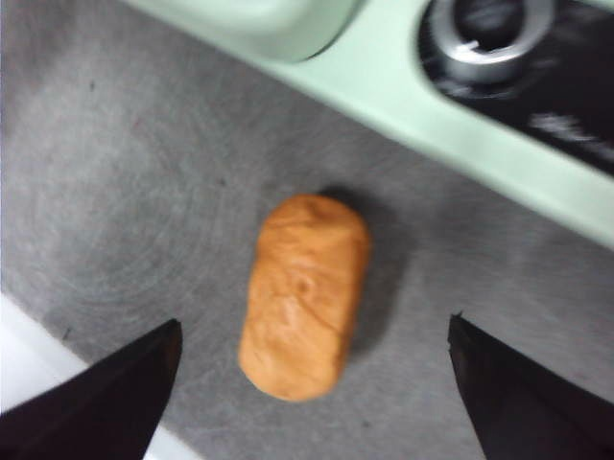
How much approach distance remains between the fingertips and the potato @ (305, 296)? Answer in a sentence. Projected onto the approach axis, the distance from the fingertips to the potato @ (305, 296) comes to 5.4 cm.
